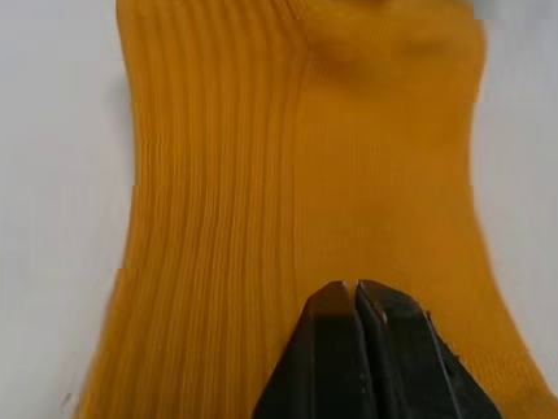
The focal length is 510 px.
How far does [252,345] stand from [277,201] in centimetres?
3.3

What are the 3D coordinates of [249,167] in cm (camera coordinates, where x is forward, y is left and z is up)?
(11.2, 0.6, 0.9)

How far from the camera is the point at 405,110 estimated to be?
0.396ft

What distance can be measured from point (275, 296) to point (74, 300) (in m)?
0.037

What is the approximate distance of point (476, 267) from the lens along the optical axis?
11.2cm

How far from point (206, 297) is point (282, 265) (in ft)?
0.055

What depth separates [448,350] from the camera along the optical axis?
70 mm

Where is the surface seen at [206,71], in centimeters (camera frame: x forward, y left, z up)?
(11.8, 1.6, 3.0)

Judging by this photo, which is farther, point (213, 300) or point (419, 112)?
point (419, 112)

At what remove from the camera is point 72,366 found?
8.6 centimetres

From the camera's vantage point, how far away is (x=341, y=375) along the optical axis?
64mm

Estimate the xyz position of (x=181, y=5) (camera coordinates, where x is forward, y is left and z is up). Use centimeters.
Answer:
(12.0, 2.2, 4.6)

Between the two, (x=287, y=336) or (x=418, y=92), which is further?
(x=418, y=92)

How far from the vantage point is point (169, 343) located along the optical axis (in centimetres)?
8.9

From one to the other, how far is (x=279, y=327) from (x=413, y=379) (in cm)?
3.5

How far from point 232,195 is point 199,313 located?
2.7 cm

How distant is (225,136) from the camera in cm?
11.4

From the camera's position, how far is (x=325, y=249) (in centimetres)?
10.8

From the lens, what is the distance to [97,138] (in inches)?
5.03

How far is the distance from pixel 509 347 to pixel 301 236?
0.159 ft
